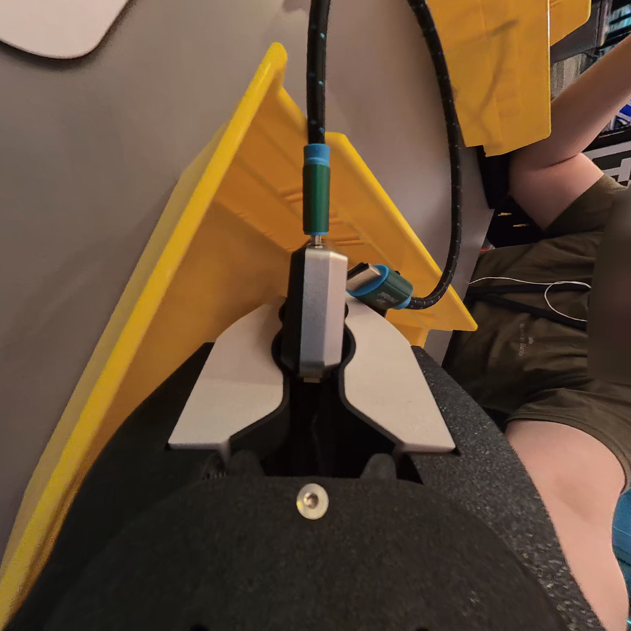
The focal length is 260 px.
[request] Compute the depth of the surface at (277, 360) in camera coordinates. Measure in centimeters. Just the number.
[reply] 8.7
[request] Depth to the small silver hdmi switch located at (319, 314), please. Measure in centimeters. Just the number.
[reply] 7.9
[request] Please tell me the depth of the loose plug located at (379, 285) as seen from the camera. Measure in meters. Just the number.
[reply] 0.107
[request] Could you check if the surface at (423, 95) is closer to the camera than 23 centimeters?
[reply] Nope
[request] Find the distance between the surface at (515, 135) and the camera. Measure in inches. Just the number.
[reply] 14.0
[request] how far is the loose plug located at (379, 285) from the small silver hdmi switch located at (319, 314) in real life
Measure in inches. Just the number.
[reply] 1.6
